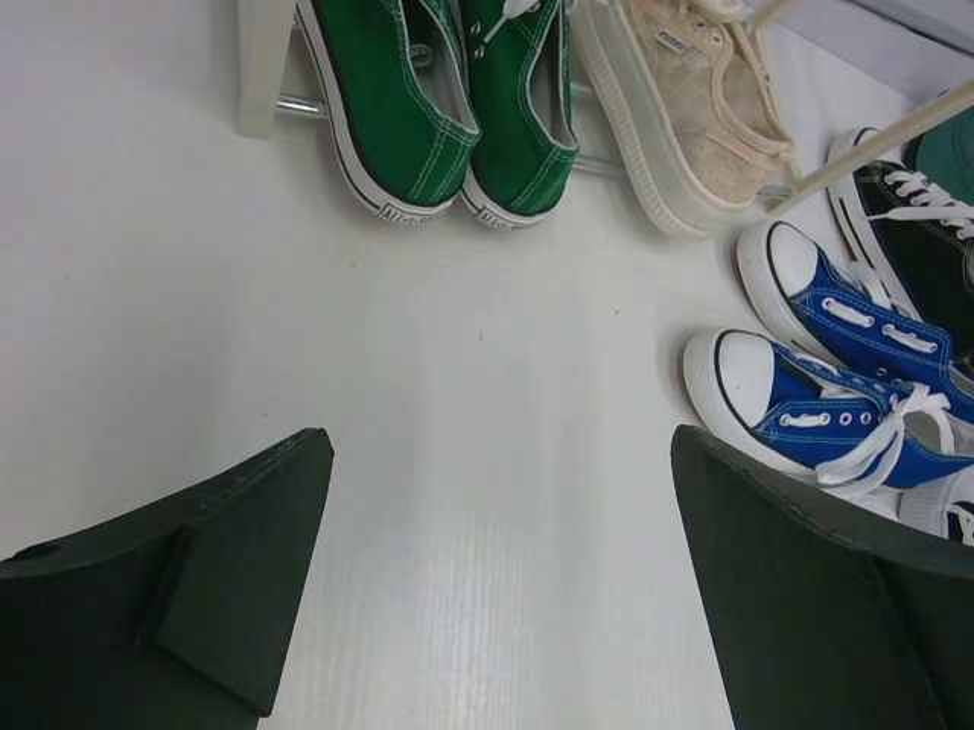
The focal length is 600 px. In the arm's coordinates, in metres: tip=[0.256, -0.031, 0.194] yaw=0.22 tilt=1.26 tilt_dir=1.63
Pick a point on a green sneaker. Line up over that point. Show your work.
Green sneaker: at (387, 57)
Spot straight below the gripper: (344, 512)
Error right in the picture: about -0.016 m, ignoring height (the point only appears right of the landing spot because of the viewpoint)
Error up in the picture: about 0.216 m
Picture right, in the arm's axes = (cos(yaw), sin(yaw)) = (cos(0.22), sin(0.22)) = (0.976, 0.218)
Picture up, in the arm's axes = (-sin(yaw), cos(yaw)) = (-0.218, 0.976)
Move = error right * picture right + error up * picture up = -0.016 * (0.976, 0.218) + 0.216 * (-0.218, 0.976) = (-0.063, 0.207) m
New position = tip + move = (0.256, -0.031) + (-0.063, 0.207) = (0.193, 0.176) m
Length of the move = sqrt((-0.063)^2 + 0.207^2) = 0.216 m
Lined up before moving (within 0.02 m)? 0.216 >= 0.02, so no
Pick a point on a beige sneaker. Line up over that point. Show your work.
Beige sneaker: at (677, 76)
Spot straight below the gripper: (344, 512)
Error right in the picture: about 0.166 m
Error up in the picture: about 0.270 m
Picture right, in the arm's axes = (cos(yaw), sin(yaw)) = (cos(0.22), sin(0.22)) = (0.976, 0.218)
Picture up, in the arm's axes = (-sin(yaw), cos(yaw)) = (-0.218, 0.976)
Move = error right * picture right + error up * picture up = 0.166 * (0.976, 0.218) + 0.270 * (-0.218, 0.976) = (0.103, 0.300) m
New position = tip + move = (0.256, -0.031) + (0.103, 0.300) = (0.359, 0.269) m
Length of the move = sqrt(0.103^2 + 0.300^2) = 0.317 m
Lined up before moving (within 0.02 m)? 0.317 >= 0.02, so no
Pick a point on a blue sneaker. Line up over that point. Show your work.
Blue sneaker: at (840, 315)
Spot straight below the gripper: (344, 512)
Error right in the picture: about 0.357 m
Error up in the picture: about 0.161 m
Picture right, in the arm's axes = (cos(yaw), sin(yaw)) = (cos(0.22), sin(0.22)) = (0.976, 0.218)
Picture up, in the arm's axes = (-sin(yaw), cos(yaw)) = (-0.218, 0.976)
Move = error right * picture right + error up * picture up = 0.357 * (0.976, 0.218) + 0.161 * (-0.218, 0.976) = (0.313, 0.235) m
New position = tip + move = (0.256, -0.031) + (0.313, 0.235) = (0.569, 0.204) m
Length of the move = sqrt(0.313^2 + 0.235^2) = 0.391 m
Lined up before moving (within 0.02 m)? 0.391 >= 0.02, so no
